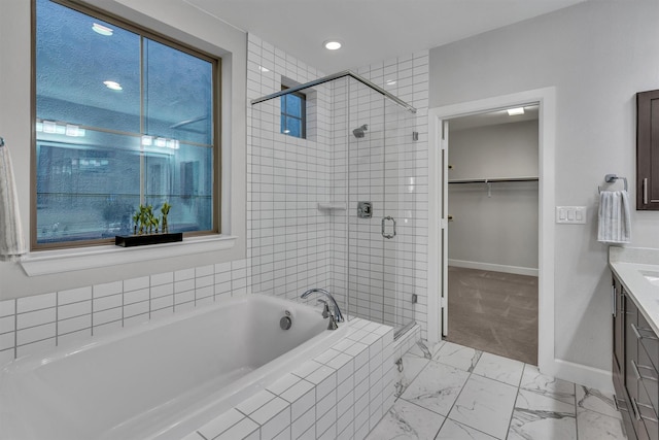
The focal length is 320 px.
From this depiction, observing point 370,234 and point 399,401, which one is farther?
point 370,234

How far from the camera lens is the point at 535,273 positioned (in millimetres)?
5094

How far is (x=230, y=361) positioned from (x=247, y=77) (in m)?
2.14

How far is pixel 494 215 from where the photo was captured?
5.46 metres

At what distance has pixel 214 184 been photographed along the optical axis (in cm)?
251

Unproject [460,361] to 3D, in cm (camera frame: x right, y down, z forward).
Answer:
(104, 112, 252)

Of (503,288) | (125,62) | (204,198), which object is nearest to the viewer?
(125,62)

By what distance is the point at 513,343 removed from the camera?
2793 millimetres

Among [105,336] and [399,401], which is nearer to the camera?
[105,336]

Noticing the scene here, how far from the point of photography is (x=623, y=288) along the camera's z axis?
1.62 meters

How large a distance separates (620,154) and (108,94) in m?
3.23

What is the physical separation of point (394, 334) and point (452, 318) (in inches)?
46.4

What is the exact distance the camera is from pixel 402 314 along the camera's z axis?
2.77 meters

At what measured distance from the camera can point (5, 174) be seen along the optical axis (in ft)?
3.73

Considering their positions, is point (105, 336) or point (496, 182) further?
point (496, 182)

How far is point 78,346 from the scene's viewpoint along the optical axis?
153cm

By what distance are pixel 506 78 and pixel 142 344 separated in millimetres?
3050

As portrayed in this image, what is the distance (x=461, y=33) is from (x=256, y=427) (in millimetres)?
2937

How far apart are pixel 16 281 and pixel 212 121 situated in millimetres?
1565

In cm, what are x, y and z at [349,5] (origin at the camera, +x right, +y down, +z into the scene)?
(14, -148, 220)

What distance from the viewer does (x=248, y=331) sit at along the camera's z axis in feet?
7.38

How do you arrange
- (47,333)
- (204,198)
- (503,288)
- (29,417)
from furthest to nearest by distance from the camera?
(503,288) > (204,198) > (47,333) > (29,417)

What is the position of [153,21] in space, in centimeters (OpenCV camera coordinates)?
(-112, -126, 202)
